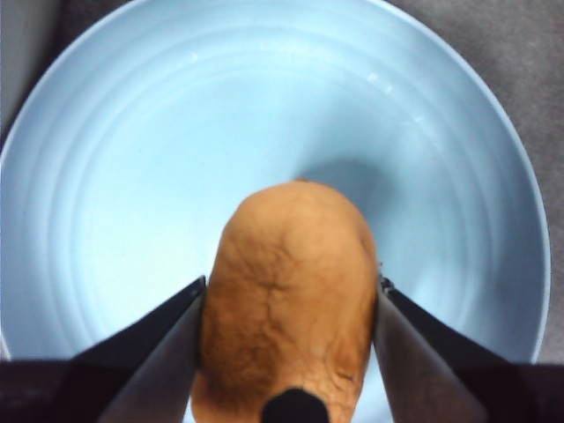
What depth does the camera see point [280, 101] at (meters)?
0.155 meters.
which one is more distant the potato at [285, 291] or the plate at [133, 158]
The plate.
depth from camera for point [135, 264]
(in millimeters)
171 millimeters.
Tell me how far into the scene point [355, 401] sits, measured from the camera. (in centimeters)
10.4 centimeters.
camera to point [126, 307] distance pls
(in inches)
6.8 inches.
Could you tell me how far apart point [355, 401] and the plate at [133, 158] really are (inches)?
5.0 inches.
